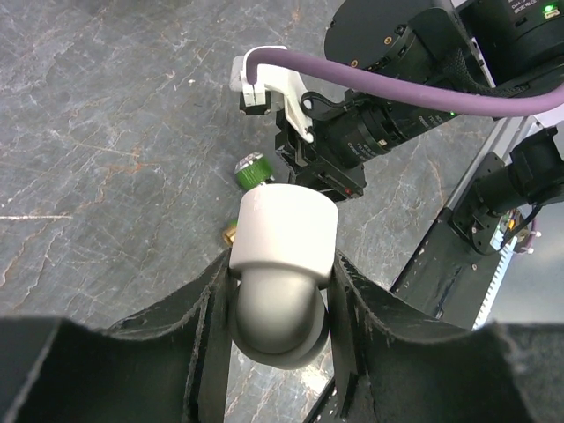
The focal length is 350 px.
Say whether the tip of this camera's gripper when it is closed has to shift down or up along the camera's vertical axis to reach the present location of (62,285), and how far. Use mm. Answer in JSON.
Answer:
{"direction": "down", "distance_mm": 44}

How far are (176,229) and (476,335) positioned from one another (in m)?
0.338

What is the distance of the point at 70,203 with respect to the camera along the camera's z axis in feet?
1.044

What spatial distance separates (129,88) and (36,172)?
0.133 metres

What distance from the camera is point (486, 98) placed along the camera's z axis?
0.153 meters

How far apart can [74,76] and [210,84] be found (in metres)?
0.146

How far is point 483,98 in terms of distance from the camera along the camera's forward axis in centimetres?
15.3

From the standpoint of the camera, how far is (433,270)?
0.454 m

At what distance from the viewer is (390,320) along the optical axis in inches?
2.93

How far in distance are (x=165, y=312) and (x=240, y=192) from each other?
31.5 cm

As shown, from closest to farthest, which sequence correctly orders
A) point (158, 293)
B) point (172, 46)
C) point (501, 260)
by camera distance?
1. point (158, 293)
2. point (172, 46)
3. point (501, 260)

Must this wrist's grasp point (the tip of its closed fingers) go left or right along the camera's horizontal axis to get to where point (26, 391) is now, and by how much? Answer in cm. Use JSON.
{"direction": "left", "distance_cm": 2.1}

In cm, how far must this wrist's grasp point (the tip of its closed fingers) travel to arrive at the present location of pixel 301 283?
4.0

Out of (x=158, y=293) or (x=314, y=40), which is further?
(x=314, y=40)

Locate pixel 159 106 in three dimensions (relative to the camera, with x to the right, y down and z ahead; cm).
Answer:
(-14.5, -12.1, 38.9)

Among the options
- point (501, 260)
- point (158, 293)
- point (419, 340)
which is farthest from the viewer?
point (501, 260)

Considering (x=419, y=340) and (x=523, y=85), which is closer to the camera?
(x=419, y=340)

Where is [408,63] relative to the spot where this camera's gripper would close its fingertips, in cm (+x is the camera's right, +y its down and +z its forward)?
(7.3, -10.7, 5.3)

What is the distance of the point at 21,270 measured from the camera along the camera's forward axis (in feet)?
0.936

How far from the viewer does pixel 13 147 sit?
316 millimetres

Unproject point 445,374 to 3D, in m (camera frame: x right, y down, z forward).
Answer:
(0.015, 0.015, 0.031)

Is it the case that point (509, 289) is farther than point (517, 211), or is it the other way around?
point (517, 211)

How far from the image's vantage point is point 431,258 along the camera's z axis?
18.12 inches

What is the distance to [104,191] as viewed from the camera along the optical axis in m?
0.333

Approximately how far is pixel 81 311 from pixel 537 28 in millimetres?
384

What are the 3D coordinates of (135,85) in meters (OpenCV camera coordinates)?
(-0.172, -0.144, 0.388)

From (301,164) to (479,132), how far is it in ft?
1.586
